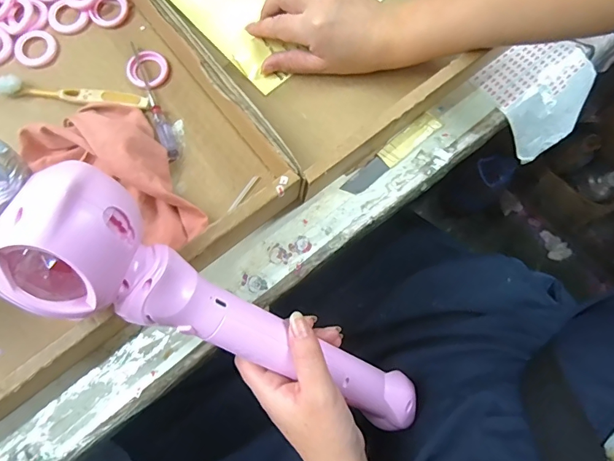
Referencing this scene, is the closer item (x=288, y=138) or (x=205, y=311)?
(x=205, y=311)

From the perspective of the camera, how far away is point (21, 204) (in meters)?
0.210

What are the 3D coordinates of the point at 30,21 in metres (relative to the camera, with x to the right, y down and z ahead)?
(-0.262, -0.198, 0.395)

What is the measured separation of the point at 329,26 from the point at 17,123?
29.0cm

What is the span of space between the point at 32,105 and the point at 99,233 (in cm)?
24.0

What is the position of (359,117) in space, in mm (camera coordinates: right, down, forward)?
(48, -104, 395)

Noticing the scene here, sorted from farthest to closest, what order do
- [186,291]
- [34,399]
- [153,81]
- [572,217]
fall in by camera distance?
[572,217] → [153,81] → [34,399] → [186,291]

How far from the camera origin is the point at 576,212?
0.952 metres

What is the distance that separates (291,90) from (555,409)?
0.319 metres

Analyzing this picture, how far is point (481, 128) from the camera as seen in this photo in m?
0.411

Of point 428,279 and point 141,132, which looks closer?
point 141,132

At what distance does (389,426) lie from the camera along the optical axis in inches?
14.38

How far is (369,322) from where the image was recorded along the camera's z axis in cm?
44.5

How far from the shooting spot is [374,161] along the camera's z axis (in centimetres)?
39.4

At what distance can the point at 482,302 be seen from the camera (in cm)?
44.1

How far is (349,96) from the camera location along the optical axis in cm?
40.1

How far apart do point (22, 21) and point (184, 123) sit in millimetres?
186

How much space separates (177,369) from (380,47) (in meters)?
0.321

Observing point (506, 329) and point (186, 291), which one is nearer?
point (186, 291)

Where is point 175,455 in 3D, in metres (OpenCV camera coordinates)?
(-0.139, 0.237, 0.445)

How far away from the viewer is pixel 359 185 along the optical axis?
1.280ft

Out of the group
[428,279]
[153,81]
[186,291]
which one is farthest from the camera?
[428,279]

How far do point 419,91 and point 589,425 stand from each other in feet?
0.840
